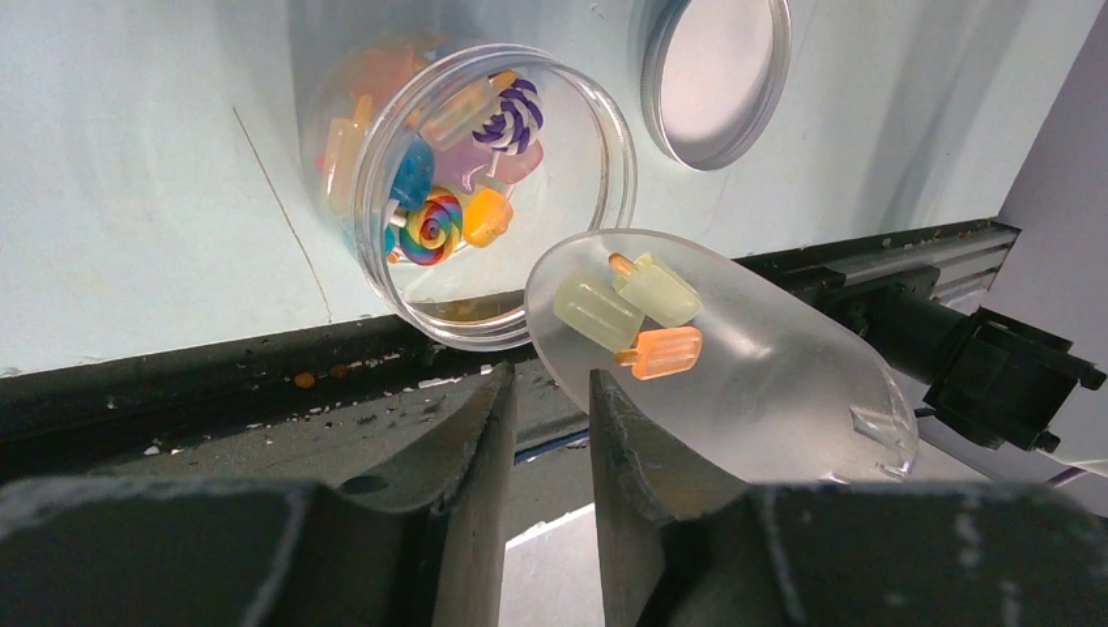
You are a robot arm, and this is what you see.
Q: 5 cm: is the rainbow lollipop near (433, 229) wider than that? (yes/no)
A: no
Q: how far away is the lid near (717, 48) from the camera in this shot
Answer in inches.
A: about 9.8 in
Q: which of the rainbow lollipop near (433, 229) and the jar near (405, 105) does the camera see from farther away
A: the rainbow lollipop
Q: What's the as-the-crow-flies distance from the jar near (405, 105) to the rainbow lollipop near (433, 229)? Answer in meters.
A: about 0.065 m
